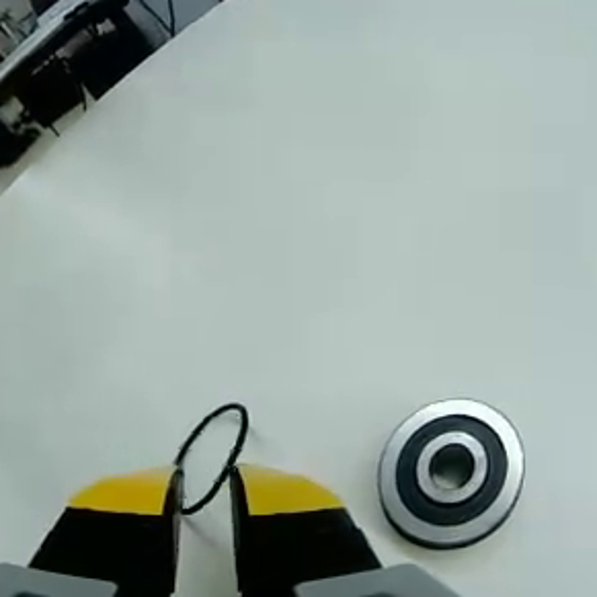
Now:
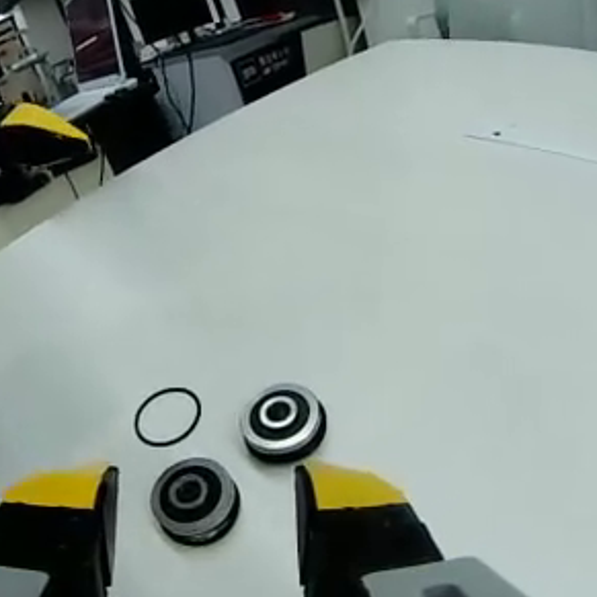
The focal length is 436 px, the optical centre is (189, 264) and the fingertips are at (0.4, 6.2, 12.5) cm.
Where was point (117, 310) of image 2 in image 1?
[126, 253]
